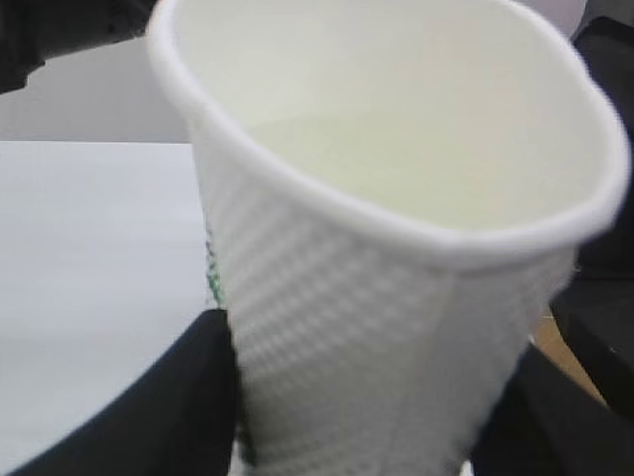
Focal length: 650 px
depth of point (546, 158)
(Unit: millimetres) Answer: 100 mm
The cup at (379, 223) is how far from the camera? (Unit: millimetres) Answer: 65 mm
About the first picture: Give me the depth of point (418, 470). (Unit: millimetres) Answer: 96 mm
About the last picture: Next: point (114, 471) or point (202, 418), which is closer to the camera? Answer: point (114, 471)
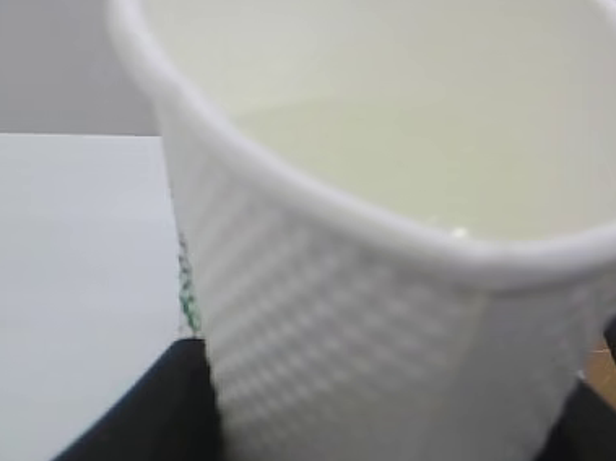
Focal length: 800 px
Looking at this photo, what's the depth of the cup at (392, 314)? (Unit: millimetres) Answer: 70 mm
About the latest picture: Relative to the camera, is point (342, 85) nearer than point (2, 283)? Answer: yes
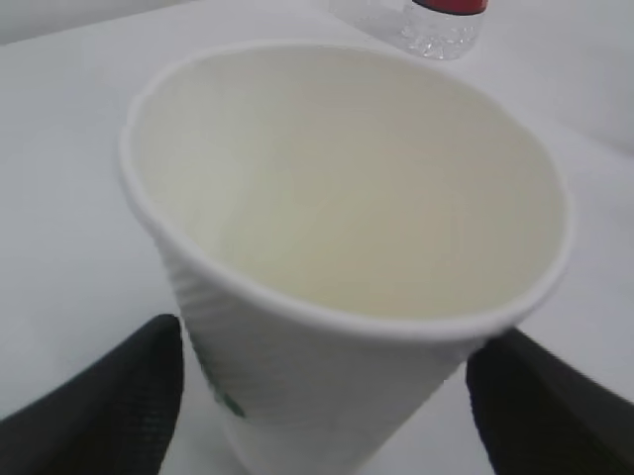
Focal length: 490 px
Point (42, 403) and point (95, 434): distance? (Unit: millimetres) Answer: 11 mm
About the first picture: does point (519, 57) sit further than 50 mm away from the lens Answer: yes
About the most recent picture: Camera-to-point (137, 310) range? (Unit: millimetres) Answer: 199 mm
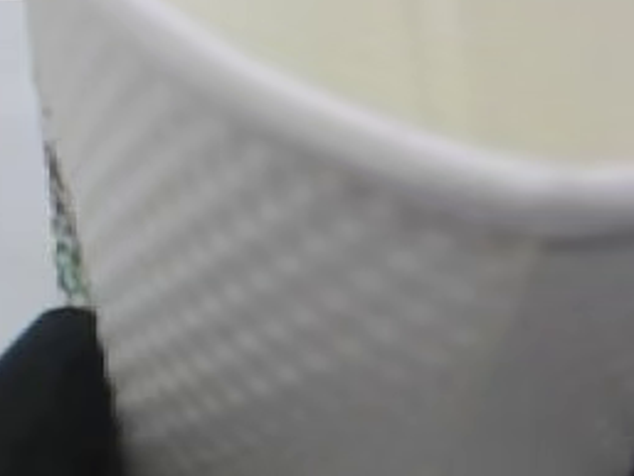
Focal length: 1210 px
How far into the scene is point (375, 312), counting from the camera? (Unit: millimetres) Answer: 74 mm
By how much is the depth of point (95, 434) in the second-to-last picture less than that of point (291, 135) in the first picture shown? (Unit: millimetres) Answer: 47 mm
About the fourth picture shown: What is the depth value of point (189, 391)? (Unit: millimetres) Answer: 90 mm
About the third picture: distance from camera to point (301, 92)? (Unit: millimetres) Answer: 122 mm
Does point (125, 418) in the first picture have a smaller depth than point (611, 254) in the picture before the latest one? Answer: yes
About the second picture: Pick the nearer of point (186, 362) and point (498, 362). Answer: point (498, 362)
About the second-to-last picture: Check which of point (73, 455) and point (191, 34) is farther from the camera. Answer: point (191, 34)
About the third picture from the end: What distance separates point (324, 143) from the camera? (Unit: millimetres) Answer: 128 mm
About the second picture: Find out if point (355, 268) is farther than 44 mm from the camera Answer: yes
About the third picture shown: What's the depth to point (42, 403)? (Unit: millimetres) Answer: 80 mm
